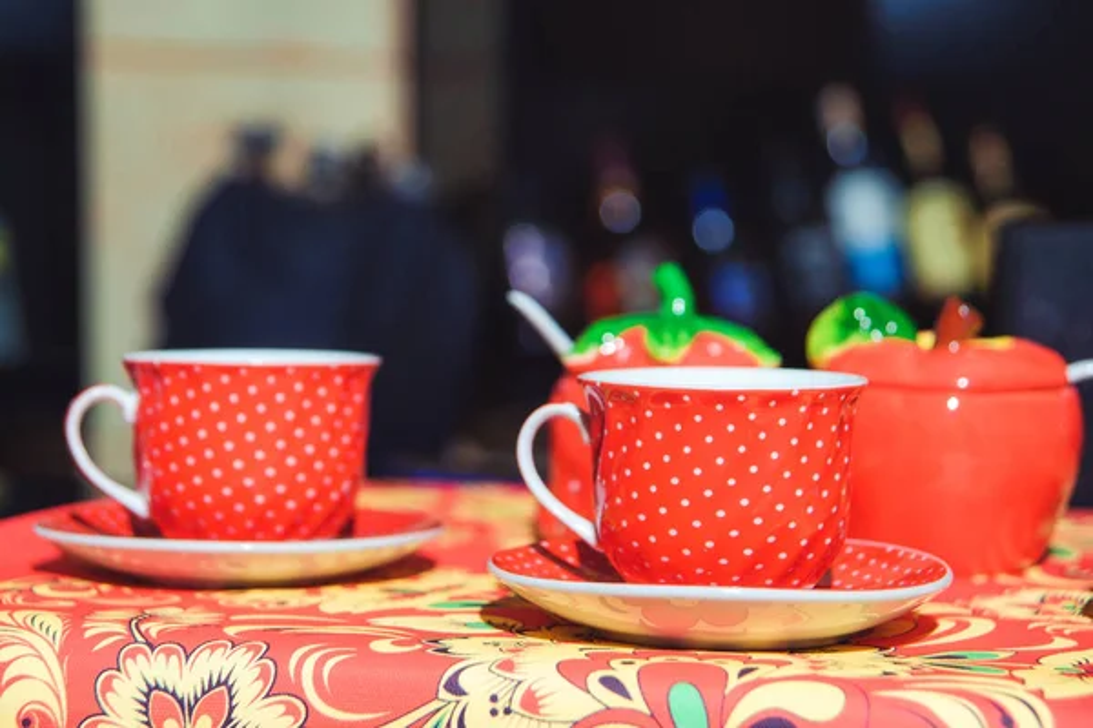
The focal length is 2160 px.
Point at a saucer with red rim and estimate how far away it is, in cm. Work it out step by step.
Pixel: (725, 608)
Edges: (492, 572), (937, 594)
Apparent size = √((937 - 492)² + (594 - 572)²) = 446 px
True size ≈ 13.9 cm
Distance from the camera = focal length · true size / apparent size = 2160 · 13.9 / 446 = 67.3 cm
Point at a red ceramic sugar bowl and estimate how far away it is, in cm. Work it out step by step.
Pixel: (955, 434)
Edges: (849, 299), (1042, 554)
Apparent size = √((1042 - 849)² + (554 - 299)²) = 320 px
True size ≈ 12.0 cm
Distance from the camera = focal length · true size / apparent size = 2160 · 12.0 / 320 = 81.0 cm
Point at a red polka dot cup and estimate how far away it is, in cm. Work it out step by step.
Pixel: (711, 472)
Edges: (518, 461), (846, 479)
Apparent size = √((846 - 518)² + (479 - 461)²) = 328 px
True size ≈ 10.7 cm
Distance from the camera = focal length · true size / apparent size = 2160 · 10.7 / 328 = 70.5 cm
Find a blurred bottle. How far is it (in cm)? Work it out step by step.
Pixel: (860, 197)
Edges: (835, 84), (886, 295)
Apparent size = √((886 - 835)² + (295 - 84)²) = 217 px
True size ≈ 22.4 cm
Distance from the camera = focal length · true size / apparent size = 2160 · 22.4 / 217 = 223.0 cm
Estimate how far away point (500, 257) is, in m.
2.427
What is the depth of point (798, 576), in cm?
71.2
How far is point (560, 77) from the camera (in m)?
2.496
